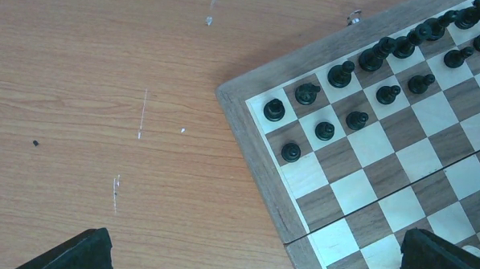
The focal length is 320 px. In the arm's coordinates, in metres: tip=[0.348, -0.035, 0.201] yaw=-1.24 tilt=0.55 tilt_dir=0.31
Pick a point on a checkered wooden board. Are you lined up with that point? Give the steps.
Checkered wooden board: pixel (463, 202)
Where the gripper would land: (254, 198)
Offset right in the image ≈ 0.173 m
Offset up in the image ≈ -0.002 m
Image right, in the arm's axes = (cos(yaw), sin(yaw)) = (cos(-1.24), sin(-1.24)) = (0.325, -0.946)
Image up, in the arm's axes = (-sin(yaw), cos(yaw)) = (0.946, 0.325)
Move = offset right · image right + offset up · image up = 0.173 · (0.325, -0.946) + (-0.002) · (0.946, 0.325) = (0.054, -0.164) m
Target = tip + move = (0.348, -0.035) + (0.054, -0.164) = (0.402, -0.199) m
Length of the move = √(0.054² + (-0.164)²) = 0.173 m
Lined up (within 0.02 m)? 0.173 ≥ 0.02, so no
